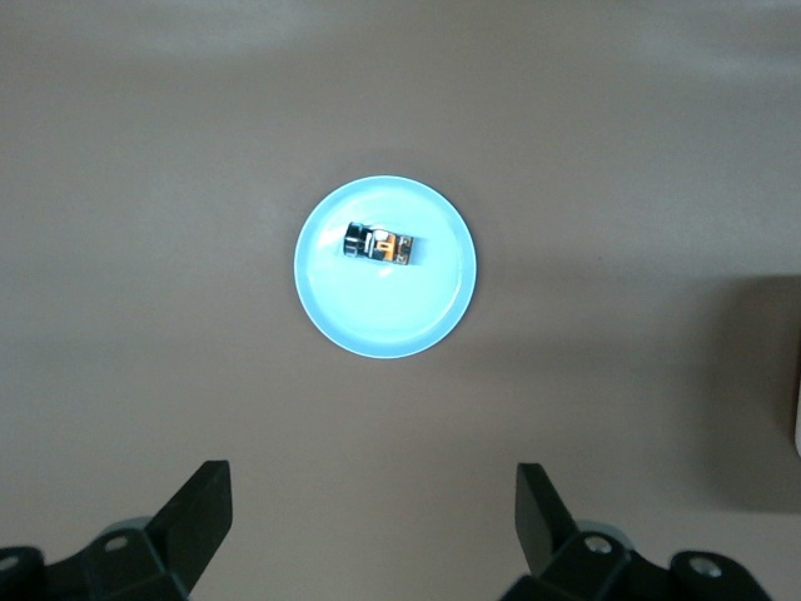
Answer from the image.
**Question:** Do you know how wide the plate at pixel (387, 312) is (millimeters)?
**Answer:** I'd put it at 188 mm.

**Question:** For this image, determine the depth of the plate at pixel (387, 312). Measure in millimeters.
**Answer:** Roughly 514 mm.

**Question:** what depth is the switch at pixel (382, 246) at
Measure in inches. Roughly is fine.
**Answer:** Looks like 19 in.

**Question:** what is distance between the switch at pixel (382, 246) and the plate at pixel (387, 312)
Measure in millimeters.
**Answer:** My estimate is 76 mm.

